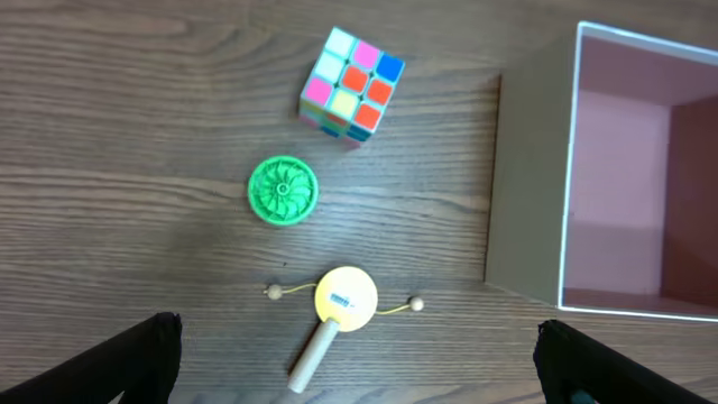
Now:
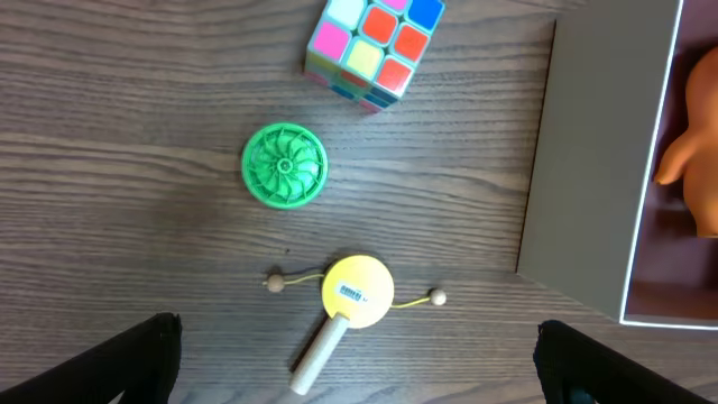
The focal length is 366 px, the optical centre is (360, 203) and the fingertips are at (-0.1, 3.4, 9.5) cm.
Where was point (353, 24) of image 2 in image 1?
[334, 79]
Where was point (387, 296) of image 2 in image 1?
[372, 302]
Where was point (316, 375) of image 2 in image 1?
[311, 375]
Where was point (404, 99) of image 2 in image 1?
[379, 136]
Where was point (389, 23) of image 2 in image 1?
[362, 77]
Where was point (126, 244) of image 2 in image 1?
[148, 259]
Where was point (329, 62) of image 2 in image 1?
[317, 107]
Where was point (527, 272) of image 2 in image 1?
[493, 279]
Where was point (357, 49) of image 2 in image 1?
[338, 97]
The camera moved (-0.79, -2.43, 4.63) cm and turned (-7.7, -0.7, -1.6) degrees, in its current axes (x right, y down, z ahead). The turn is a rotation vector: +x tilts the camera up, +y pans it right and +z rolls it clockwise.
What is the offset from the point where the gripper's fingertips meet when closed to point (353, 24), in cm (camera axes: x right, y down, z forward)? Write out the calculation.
Match in image 1: (334, 79)
Lens distortion: small
Corrected for the turn = (334, 79) rotated by (7.7, 0.7, 1.6) degrees = (342, 21)
Disparity in x = 342 − 353 = -11 px
Pixels from centre = 342 − 360 = -18 px
Depth = (focal length × move right − pixels from centre × move ahead) / disparity = (366 × (-0.79) − (-18) × 4.63) / (-11) = (-289.14 − (-83.34)) / (-11) = -205.8 / (-11) = 18.7 cm
Right of the camera = (x − centre x) × depth / focal length = (353 − 360) × 18.7 / 366 = -0.4 cm
Down from the camera = (y − centre y) × depth / focal length = (24 − 203) × 18.7 / 366 = -9.1 cm
From the fingertips = (right, down, depth) − fingertips = (-0.4, -9.1, 18.7) − (-0.1, 3.4, 9.5) = (-0.3, -12.5, 9.2) cm
Is that point where the fingertips would close? no
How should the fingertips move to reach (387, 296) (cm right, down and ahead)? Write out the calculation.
Match in image 1: (372, 302)
Lens distortion: small
Corrected for the turn = (372, 302) rotated by (7.7, 0.7, 1.6) degrees = (374, 251)
Disparity in y = 251 − 296 = -45 px
Pixels from centre = 251 − 203 = 48 px
Depth = (focal length × move down − pixels from centre × move ahead) / disparity = (366 × (-2.43) − 48 × 4.63) / (-45) = (-889.38 − 222.24) / (-45) = -1111.62 / (-45) = 24.7 cm
Right of the camera = (x − centre x) × depth / focal length = (387 − 360) × 24.7 / 366 = 1.8 cm
Down from the camera = (y − centre y) × depth / focal length = (296 − 203) × 24.7 / 366 = 6.3 cm
From the fingertips = (right, down, depth) − fingertips = (1.8, 6.3, 24.7) − (-0.1, 3.4, 9.5) = (1.9, 2.9, 15.2) cm
Is that point where the fingertips would close? no
